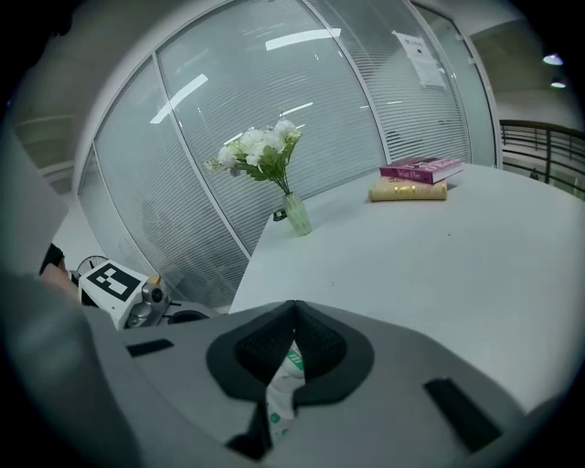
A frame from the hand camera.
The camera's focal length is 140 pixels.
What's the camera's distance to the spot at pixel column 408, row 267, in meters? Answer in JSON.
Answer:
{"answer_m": 0.170}
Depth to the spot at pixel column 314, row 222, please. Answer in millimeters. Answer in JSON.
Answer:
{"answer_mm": 452}
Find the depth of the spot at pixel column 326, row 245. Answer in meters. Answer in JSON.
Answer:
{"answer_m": 0.312}
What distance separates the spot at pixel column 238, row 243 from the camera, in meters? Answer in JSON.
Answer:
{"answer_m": 0.921}
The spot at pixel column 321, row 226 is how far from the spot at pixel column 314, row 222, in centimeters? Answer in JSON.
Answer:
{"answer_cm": 4.6}
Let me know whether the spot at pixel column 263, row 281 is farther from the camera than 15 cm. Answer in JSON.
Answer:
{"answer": true}
